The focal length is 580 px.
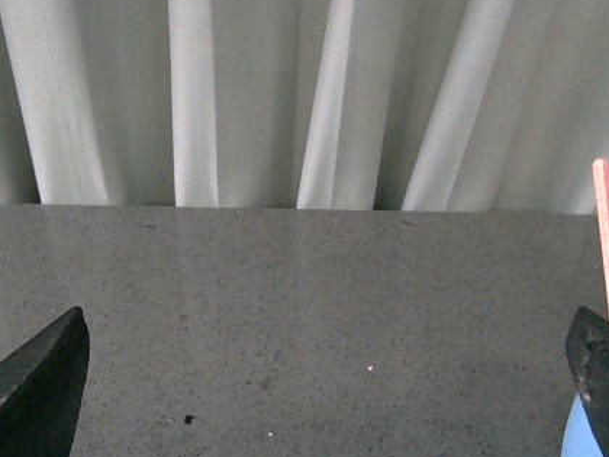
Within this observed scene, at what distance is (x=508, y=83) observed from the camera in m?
0.573

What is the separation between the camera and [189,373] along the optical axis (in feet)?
1.470

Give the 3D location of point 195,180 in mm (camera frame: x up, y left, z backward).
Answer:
(52, 120, -625)

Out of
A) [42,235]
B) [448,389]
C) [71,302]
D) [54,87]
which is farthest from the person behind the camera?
[42,235]

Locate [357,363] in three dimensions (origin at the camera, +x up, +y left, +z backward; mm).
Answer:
(-107, -41, -469)

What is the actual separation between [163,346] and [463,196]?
37.4 centimetres

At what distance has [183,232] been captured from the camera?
0.605 meters

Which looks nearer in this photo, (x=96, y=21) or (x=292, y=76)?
(x=96, y=21)

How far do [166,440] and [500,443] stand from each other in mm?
234

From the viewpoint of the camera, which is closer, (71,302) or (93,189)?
(71,302)

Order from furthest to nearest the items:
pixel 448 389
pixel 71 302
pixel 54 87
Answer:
1. pixel 54 87
2. pixel 71 302
3. pixel 448 389

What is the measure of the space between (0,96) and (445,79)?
0.456 m

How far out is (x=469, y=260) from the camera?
0.594 meters

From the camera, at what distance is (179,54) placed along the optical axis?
52.9 centimetres

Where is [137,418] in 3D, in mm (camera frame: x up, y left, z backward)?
(-136, 120, -411)

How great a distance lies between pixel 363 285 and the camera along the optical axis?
551mm

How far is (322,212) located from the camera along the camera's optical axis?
652mm

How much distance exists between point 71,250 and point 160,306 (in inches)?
5.18

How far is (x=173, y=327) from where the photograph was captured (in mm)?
489

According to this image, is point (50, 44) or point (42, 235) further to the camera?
point (42, 235)

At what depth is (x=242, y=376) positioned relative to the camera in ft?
1.479

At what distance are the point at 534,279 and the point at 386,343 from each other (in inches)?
7.12

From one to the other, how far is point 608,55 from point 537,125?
0.307 feet
